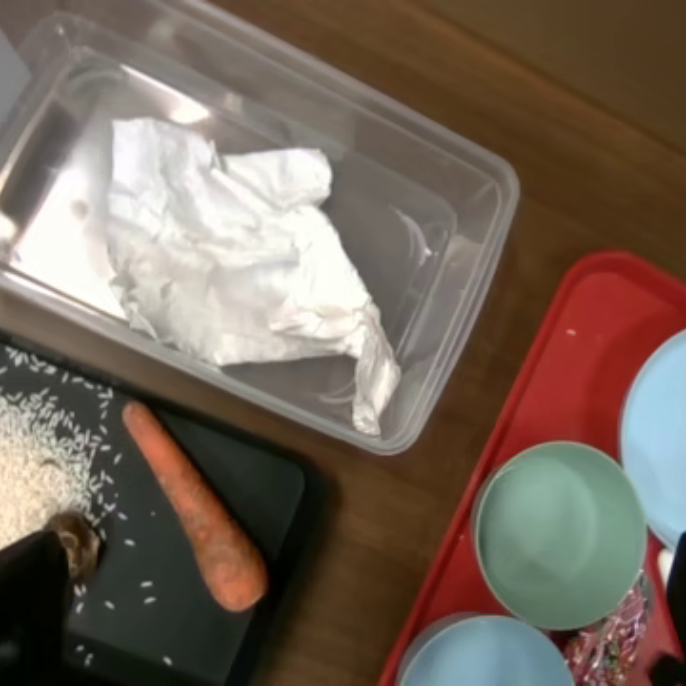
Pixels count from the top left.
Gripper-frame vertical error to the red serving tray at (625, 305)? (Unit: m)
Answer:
0.111m down
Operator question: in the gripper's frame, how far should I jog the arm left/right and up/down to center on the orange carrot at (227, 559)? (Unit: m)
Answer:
0.089m left / 0.211m down
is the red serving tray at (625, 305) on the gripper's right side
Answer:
yes
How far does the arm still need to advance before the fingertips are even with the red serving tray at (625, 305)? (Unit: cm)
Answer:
roughly 37.1cm
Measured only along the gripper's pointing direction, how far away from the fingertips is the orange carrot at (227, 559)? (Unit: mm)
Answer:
roughly 209mm
